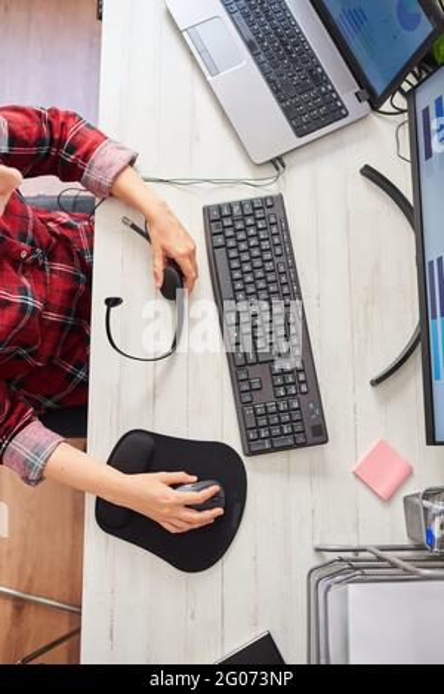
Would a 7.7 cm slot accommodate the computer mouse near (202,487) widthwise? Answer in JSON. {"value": true}
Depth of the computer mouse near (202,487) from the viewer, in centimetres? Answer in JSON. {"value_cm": 174}
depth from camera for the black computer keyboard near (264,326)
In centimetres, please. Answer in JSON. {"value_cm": 180}
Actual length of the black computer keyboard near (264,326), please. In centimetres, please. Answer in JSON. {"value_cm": 43}
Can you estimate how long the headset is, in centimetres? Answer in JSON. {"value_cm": 23}
